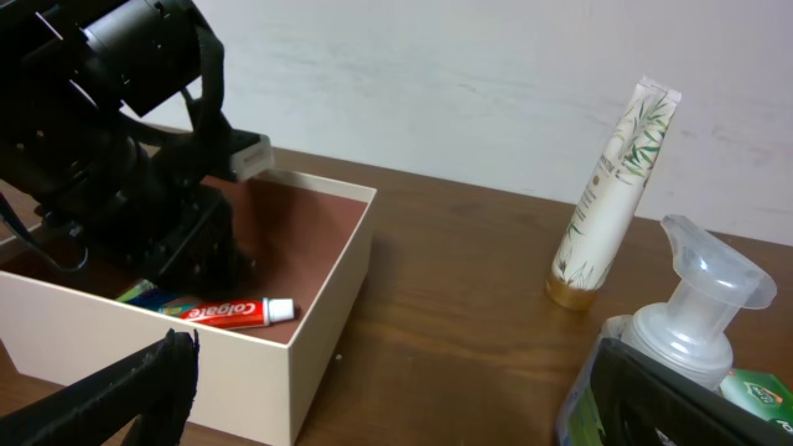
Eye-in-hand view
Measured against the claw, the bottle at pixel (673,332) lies right.
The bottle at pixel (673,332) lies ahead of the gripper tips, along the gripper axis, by 7.5 centimeters.
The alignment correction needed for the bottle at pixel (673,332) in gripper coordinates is 12.9 centimeters right and 5.2 centimeters down.
